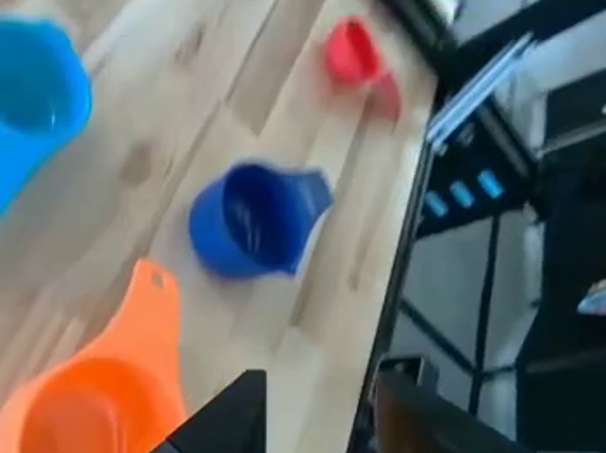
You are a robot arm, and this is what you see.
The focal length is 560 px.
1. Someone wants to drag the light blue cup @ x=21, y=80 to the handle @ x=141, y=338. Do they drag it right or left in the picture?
Right
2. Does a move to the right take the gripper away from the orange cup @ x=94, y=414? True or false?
True
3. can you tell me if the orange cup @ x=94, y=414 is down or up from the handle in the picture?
Down
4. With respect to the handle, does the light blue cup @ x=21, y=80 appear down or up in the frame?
Up
